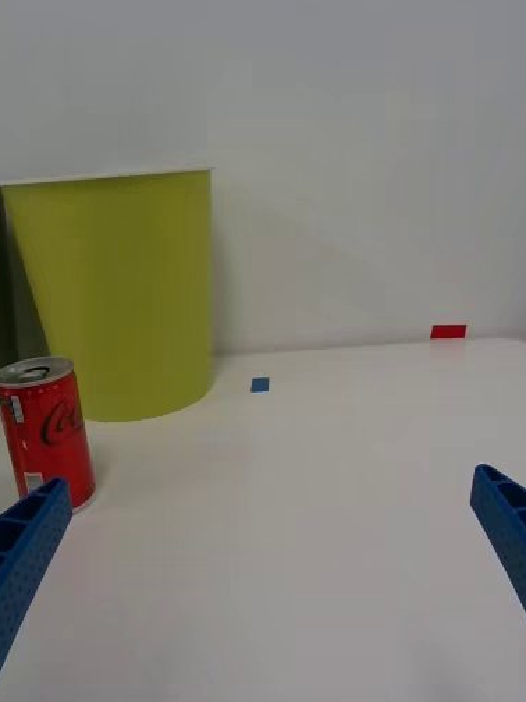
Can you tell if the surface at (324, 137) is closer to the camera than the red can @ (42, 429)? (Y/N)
N
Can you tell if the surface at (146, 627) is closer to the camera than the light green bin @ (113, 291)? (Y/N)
Y
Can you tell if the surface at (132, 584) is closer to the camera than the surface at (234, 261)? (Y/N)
Y
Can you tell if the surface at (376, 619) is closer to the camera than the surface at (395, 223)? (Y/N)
Y
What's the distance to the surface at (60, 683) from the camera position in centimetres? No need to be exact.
around 27 centimetres
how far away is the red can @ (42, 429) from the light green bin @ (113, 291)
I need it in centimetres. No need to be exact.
around 16 centimetres
